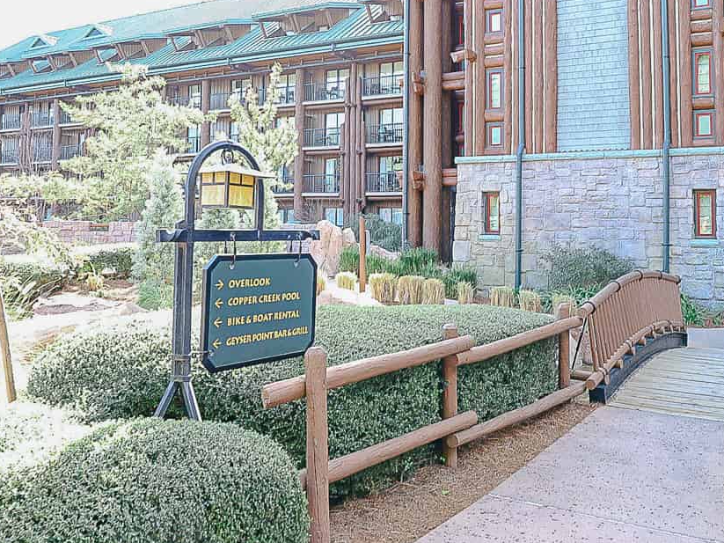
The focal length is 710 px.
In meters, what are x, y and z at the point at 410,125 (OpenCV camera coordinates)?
(1.41, -4.29, 20.34)

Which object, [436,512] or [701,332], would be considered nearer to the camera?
[436,512]

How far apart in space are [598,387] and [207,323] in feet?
17.8

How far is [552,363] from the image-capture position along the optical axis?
780 centimetres

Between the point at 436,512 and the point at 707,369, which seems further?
the point at 707,369

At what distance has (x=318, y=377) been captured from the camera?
14.4 feet

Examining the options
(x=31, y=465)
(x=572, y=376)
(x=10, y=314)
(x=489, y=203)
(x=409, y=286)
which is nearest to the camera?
(x=31, y=465)

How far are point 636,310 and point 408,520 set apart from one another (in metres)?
6.38

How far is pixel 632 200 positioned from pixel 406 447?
12.6 meters

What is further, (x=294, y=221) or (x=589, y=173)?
(x=294, y=221)

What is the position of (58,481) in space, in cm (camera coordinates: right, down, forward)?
(-133, 90, 331)

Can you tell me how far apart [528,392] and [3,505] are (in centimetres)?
505

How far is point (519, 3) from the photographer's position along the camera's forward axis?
16717 mm

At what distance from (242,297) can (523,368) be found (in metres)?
3.55

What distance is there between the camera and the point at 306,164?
31.9m

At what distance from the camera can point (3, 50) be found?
156 ft

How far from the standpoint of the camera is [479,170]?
1773cm

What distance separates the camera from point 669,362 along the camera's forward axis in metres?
9.99

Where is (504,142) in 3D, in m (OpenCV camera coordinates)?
(3.56, -3.26, 17.45)

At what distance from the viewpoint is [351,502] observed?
5271mm

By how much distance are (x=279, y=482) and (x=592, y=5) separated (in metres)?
15.7

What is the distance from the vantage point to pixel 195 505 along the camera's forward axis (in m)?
3.35

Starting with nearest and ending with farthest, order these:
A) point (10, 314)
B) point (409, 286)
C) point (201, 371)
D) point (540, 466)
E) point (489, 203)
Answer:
point (201, 371), point (540, 466), point (10, 314), point (409, 286), point (489, 203)
